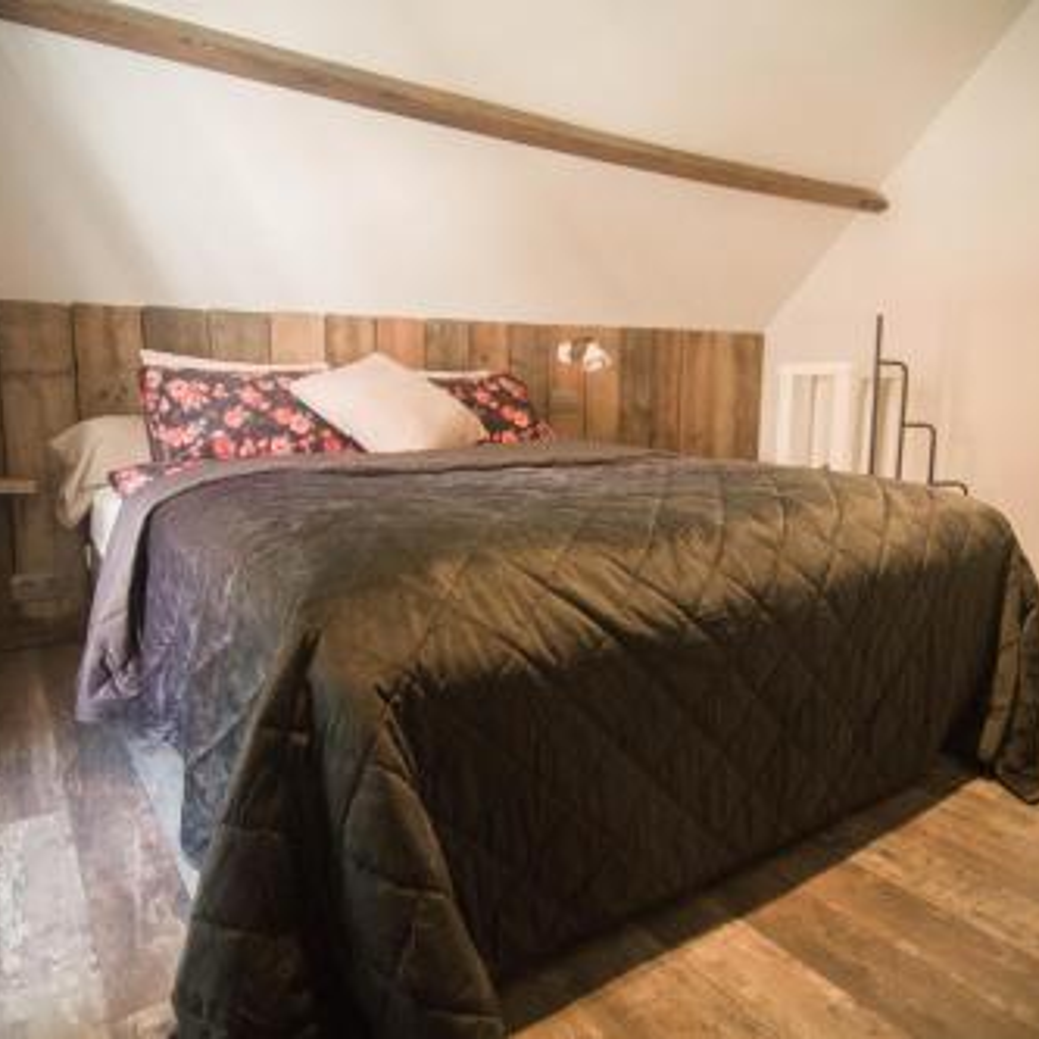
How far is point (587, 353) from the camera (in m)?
3.506
